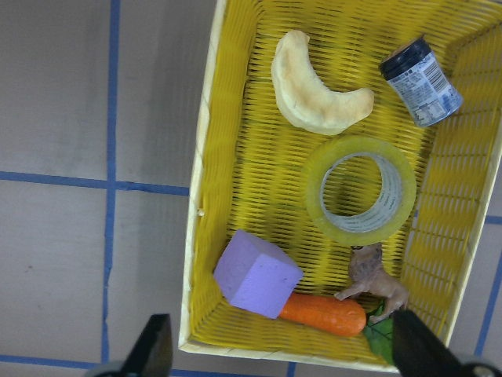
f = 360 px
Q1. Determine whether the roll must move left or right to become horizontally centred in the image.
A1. Left.

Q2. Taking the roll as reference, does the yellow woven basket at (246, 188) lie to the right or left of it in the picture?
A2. Left.

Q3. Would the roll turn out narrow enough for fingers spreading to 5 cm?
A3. Nope.

